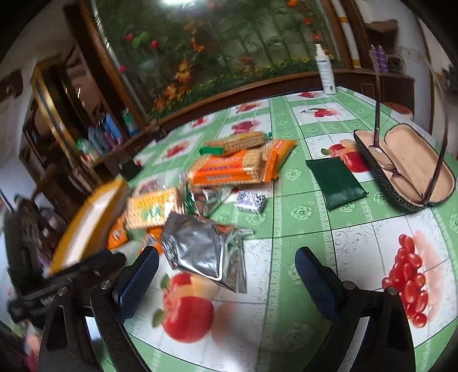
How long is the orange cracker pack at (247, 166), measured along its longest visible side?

close to 0.116 metres

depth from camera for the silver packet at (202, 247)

Maybe 0.160 metres.

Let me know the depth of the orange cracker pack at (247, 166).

It's about 0.203 metres away.

